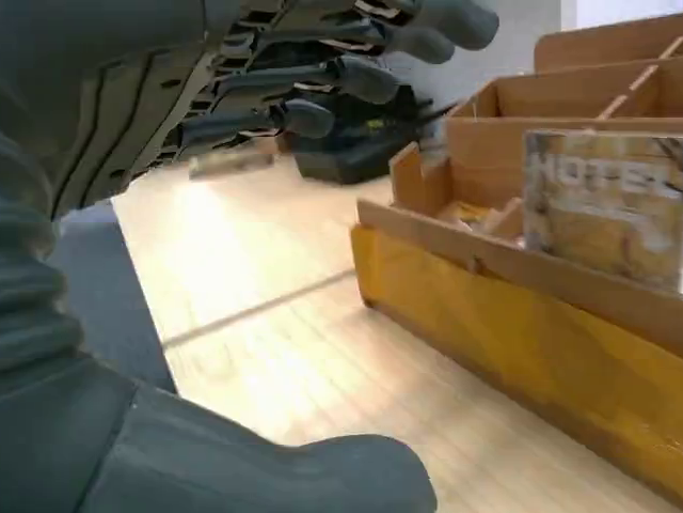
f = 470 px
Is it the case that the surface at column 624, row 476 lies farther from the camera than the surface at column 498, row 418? no
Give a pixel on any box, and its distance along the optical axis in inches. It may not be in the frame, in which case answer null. column 530, row 354, 6.9 inches
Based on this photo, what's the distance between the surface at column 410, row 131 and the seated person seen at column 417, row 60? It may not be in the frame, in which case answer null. null
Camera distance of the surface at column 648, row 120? around 7.1 inches
